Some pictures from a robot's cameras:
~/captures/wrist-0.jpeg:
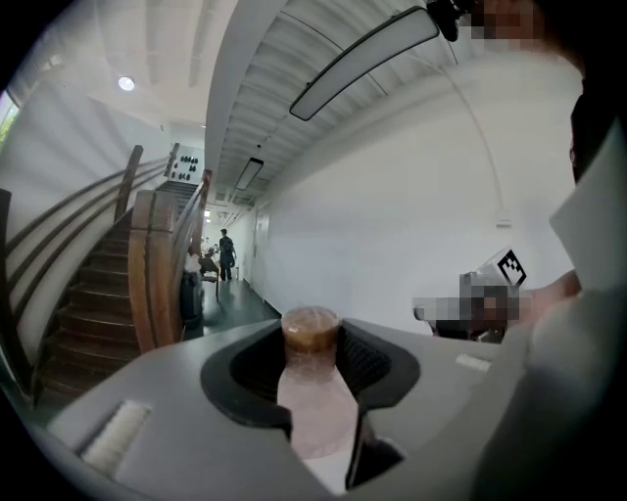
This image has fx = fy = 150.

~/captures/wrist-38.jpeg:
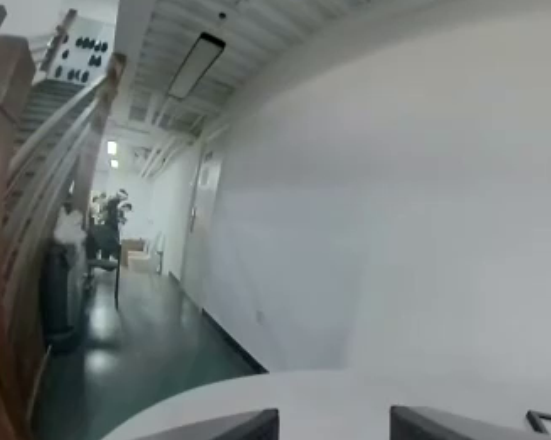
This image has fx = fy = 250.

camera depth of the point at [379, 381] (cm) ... 38
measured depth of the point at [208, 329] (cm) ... 232
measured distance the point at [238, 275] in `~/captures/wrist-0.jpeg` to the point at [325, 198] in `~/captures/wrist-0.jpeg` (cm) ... 489
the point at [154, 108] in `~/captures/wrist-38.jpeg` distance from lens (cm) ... 361
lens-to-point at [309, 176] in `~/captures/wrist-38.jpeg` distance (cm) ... 154
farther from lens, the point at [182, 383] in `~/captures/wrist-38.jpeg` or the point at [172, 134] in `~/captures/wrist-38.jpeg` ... point at [172, 134] in `~/captures/wrist-38.jpeg`
